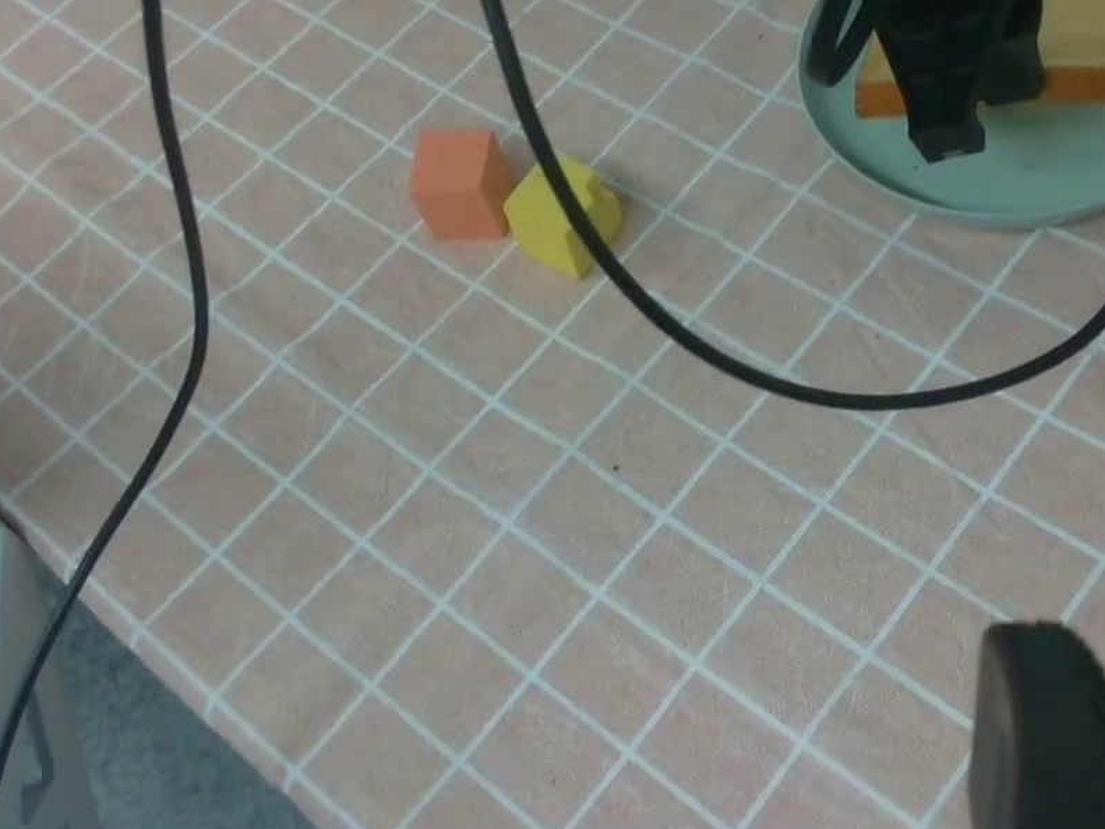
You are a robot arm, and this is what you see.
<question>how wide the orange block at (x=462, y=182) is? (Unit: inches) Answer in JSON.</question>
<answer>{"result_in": 1.8}</answer>
